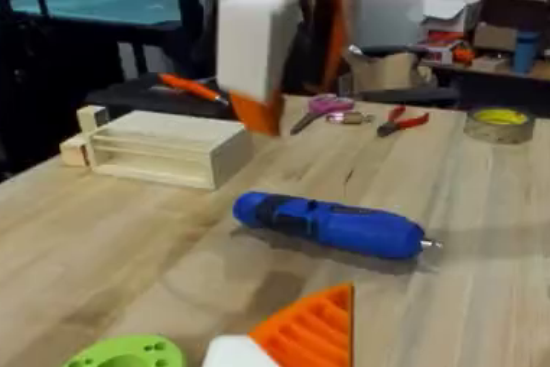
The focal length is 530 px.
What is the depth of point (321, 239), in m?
0.526
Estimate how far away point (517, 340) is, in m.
0.424
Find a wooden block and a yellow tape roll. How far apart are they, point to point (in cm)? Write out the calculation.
Wooden block: pixel (162, 146), depth ≈ 66.1 cm
Yellow tape roll: pixel (500, 124), depth ≈ 79.4 cm
Gap across the image ≈ 46.8 cm
Depth gap = 79.4 - 66.1 = 13.3 cm
Straight-line distance = √(gap across the image² + depth gap²) = √(46.8² + 13.3²) = 48.7 cm
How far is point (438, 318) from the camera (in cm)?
44.7
